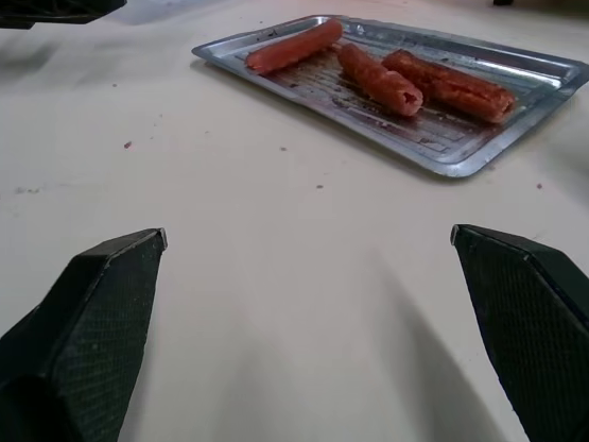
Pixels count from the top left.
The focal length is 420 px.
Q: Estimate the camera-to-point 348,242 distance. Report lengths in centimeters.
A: 15.4 centimeters
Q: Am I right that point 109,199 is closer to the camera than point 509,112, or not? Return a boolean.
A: true
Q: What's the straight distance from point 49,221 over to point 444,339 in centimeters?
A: 16.4 centimeters
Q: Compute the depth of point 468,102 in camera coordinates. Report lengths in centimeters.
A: 21.4 centimeters
